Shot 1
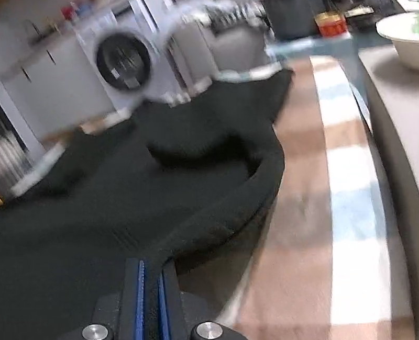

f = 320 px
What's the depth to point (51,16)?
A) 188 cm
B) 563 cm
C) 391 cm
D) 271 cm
D)
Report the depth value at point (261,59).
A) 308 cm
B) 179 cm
B)
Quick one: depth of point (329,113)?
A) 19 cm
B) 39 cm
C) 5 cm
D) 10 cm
B)
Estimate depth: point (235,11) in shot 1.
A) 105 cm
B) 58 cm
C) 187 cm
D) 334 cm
C)
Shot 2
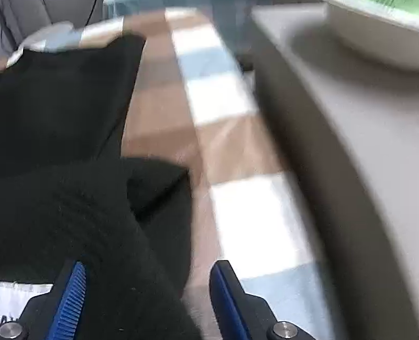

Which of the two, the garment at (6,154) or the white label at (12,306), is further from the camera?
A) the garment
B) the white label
A)
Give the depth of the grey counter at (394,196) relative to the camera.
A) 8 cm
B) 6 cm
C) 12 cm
C)
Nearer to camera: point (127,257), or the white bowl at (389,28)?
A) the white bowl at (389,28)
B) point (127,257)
B)
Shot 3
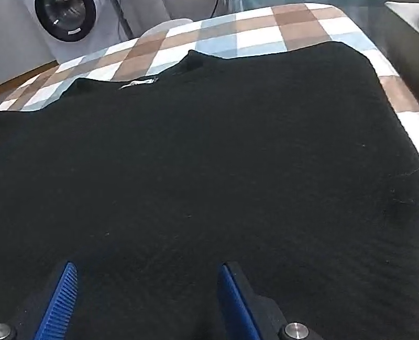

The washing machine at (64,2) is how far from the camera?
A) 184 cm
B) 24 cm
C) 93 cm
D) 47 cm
A)
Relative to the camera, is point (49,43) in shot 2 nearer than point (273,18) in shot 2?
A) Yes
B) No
B)
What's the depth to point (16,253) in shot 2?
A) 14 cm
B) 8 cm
A)
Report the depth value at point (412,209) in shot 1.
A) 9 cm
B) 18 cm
B)
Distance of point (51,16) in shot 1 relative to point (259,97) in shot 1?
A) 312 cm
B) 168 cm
A)
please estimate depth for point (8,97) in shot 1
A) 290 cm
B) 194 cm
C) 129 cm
A)
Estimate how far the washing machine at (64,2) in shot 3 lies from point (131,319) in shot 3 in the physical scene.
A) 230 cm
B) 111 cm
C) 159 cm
A)
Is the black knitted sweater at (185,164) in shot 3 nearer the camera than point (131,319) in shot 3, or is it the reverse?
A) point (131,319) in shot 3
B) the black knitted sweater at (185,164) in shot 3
A)
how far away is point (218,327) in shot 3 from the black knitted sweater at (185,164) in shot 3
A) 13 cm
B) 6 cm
A)
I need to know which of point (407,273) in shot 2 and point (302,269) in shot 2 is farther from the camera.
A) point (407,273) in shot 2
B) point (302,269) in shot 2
B)
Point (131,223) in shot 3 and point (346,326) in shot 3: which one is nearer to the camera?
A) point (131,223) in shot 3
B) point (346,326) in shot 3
B)
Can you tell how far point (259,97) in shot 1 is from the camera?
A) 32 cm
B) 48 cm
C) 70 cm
B)
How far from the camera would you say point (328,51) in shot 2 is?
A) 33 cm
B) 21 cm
B)
